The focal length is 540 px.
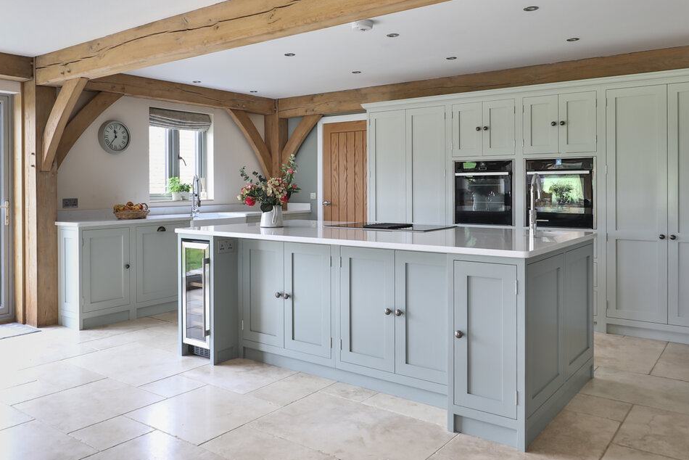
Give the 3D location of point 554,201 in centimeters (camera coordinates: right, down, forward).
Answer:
(186, -25, 483)

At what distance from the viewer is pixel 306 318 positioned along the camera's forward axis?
3.55m

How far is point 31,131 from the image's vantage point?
15.9 feet

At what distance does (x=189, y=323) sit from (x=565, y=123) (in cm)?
351

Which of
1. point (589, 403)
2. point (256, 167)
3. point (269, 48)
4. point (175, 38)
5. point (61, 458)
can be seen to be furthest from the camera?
point (256, 167)

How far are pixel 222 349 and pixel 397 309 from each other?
1.43m

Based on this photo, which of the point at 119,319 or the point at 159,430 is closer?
the point at 159,430

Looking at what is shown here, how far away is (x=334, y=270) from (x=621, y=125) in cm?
281

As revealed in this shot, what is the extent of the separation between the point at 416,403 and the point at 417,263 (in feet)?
2.61

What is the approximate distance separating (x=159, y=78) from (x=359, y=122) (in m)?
2.36

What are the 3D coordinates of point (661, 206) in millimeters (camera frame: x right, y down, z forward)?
(2532, -188, 4372)

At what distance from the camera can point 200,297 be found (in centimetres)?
388

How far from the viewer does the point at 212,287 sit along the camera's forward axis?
12.4 ft

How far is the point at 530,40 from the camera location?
4.35 m

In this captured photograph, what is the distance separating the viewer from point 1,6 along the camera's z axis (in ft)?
11.4

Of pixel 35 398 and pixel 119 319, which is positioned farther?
pixel 119 319

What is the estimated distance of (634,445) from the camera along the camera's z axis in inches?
102

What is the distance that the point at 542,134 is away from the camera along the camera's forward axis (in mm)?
4821

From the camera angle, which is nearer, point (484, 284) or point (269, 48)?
point (484, 284)

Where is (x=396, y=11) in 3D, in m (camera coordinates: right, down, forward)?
(0.26, -1.12, 2.77)

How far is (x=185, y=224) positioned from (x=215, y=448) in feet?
11.2

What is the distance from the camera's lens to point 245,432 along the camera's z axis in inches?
107

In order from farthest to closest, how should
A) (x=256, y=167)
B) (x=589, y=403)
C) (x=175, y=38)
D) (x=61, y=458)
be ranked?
(x=256, y=167) > (x=175, y=38) > (x=589, y=403) > (x=61, y=458)
